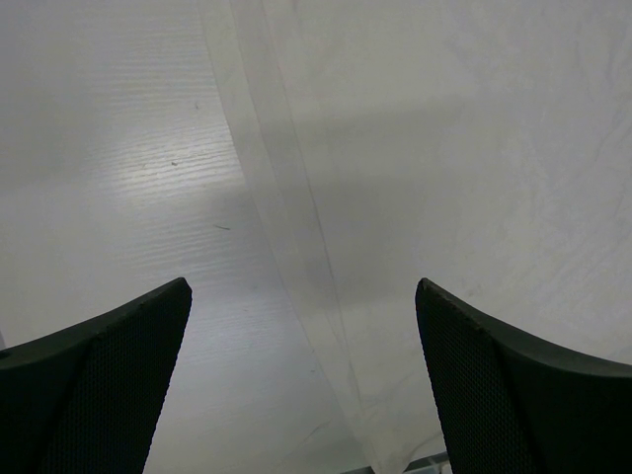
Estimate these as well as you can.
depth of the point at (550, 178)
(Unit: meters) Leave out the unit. 0.323
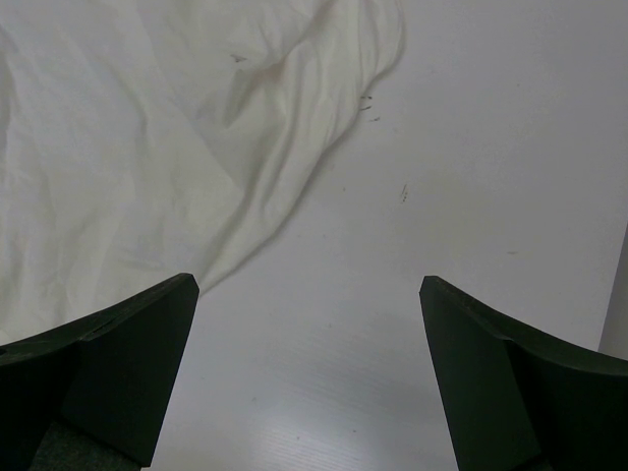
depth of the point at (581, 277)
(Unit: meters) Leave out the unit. 0.387
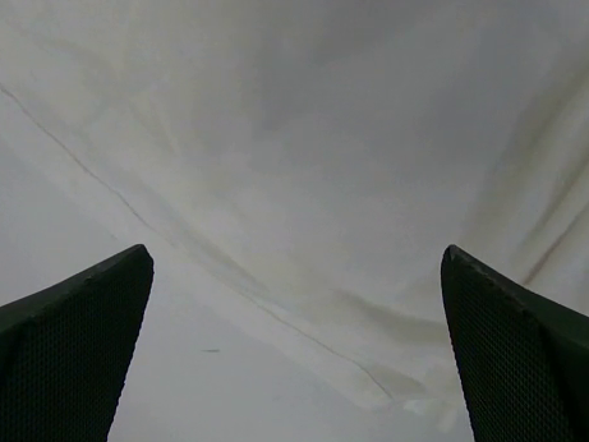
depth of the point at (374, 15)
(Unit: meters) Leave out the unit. 0.194
